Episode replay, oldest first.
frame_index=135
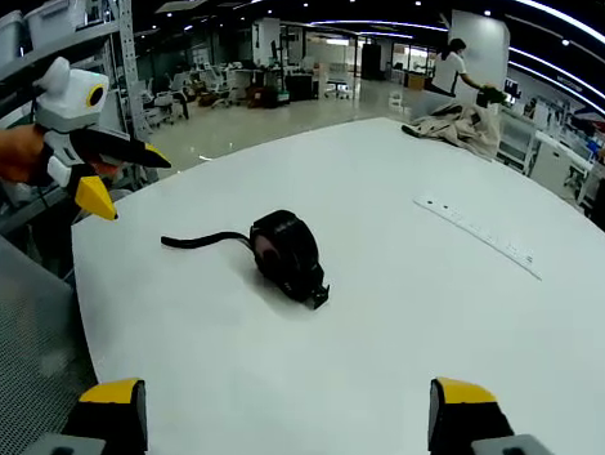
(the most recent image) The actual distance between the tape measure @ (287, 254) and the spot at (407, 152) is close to 610 mm.
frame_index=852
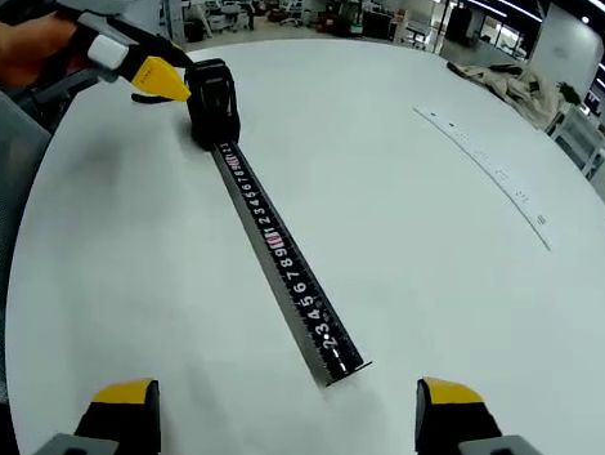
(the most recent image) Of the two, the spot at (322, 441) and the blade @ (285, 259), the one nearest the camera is the spot at (322, 441).
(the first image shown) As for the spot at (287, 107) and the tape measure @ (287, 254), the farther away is the spot at (287, 107).
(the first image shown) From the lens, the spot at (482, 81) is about 3980 mm away.
